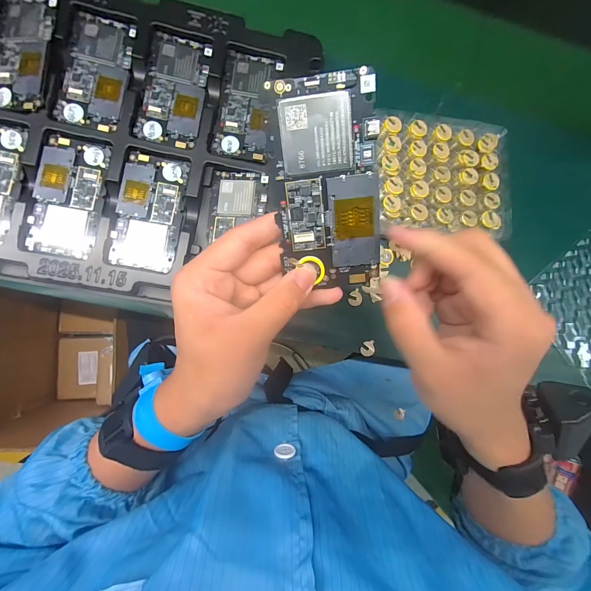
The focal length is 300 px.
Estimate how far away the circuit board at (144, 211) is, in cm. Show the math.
Endpoints: (158, 155), (137, 269)
Real span: about 12.7 cm
Span in pixels = sqrt((158 - 137)^2 + (269 - 155)^2) = 116 px
Depth = focal length * real span / span in pixels = 300 * 12.7 / 116 = 32.8 cm
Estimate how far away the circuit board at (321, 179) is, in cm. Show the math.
Endpoints: (325, 72), (347, 292)
Real span: about 14.1 cm
Span in pixels = sqrt((347 - 325)^2 + (292 - 72)^2) = 221 px
Depth = focal length * real span / span in pixels = 300 * 14.1 / 221 = 19.1 cm
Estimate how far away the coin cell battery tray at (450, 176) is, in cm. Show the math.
Endpoints: (377, 175), (506, 175)
Real span: about 15.2 cm
Span in pixels = 506 - 377 = 129 px
Depth = focal length * real span / span in pixels = 300 * 15.2 / 129 = 35.3 cm
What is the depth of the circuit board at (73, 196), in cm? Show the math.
Endpoints: (76, 135), (49, 254)
Real span: about 13.1 cm
Span in pixels = sqrt((76 - 49)^2 + (254 - 135)^2) = 122 px
Depth = focal length * real span / span in pixels = 300 * 13.1 / 122 = 32.2 cm
